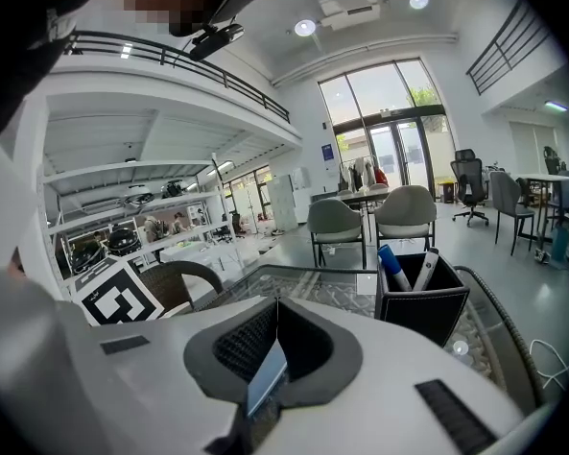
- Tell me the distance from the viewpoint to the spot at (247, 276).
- Roughly 18.3 in.
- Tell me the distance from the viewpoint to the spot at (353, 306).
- Roughly 10.3 in.
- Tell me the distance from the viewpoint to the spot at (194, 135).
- Roughly 98.0 in.
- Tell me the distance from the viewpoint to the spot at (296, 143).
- Roughly 156.8 in.
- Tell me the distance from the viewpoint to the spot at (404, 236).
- Roughly 38.4 in.
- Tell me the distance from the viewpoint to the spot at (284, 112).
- Roughly 161.0 in.
